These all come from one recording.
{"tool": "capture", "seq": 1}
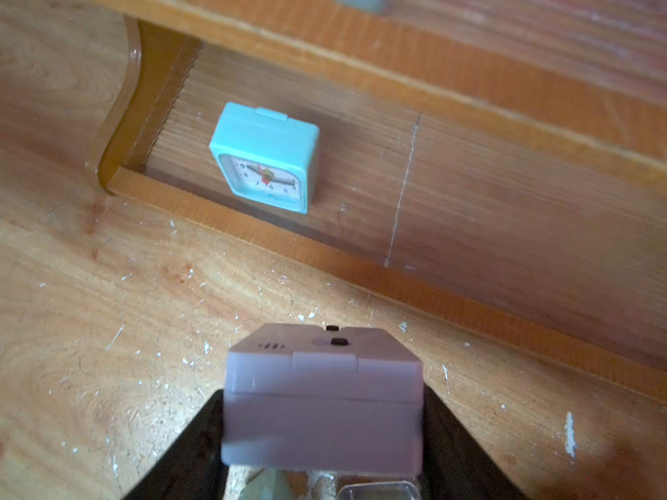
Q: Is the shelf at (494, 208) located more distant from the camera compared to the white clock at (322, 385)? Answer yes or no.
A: Yes.
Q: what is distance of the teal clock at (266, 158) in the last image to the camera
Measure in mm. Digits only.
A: 158
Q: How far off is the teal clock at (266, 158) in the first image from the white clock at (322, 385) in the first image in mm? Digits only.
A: 120
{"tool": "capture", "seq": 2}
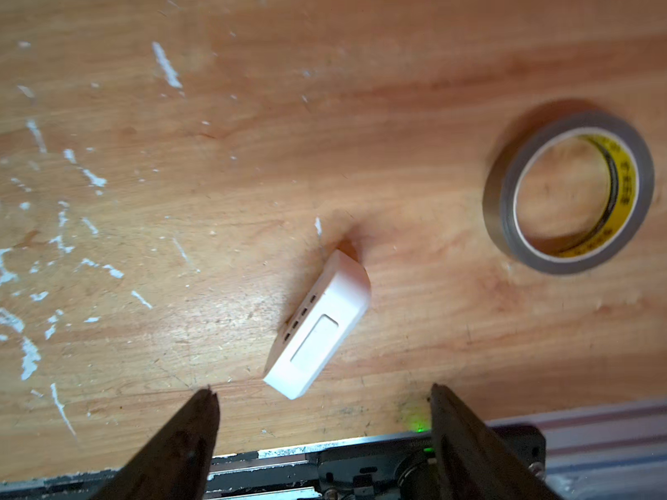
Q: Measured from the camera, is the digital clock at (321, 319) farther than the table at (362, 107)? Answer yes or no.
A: No.
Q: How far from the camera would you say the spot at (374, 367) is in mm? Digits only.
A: 240
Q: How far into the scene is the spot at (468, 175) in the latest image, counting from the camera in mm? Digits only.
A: 205
